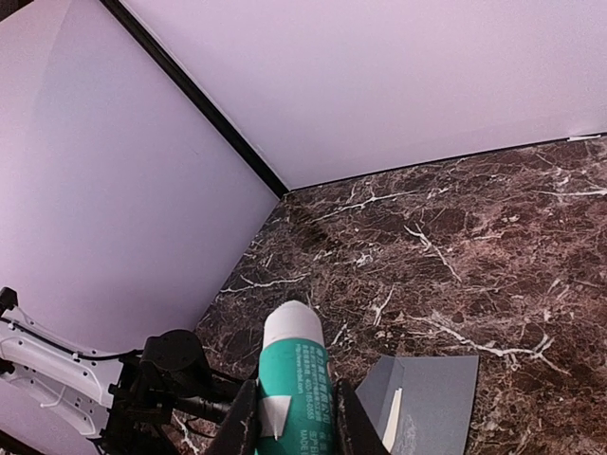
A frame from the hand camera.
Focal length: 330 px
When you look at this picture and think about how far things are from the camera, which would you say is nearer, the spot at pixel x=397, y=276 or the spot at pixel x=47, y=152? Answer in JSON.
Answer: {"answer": "spot at pixel x=397, y=276"}
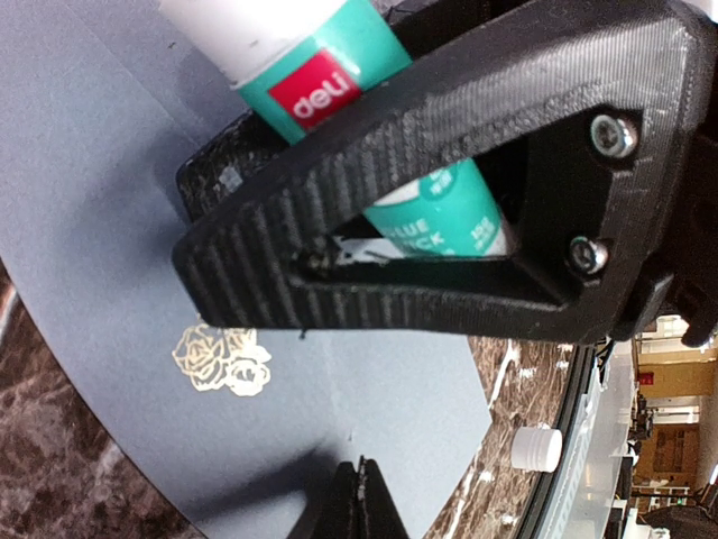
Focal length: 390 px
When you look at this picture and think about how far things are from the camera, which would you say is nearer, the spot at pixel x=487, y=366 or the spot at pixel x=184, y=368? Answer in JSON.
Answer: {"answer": "spot at pixel x=184, y=368"}
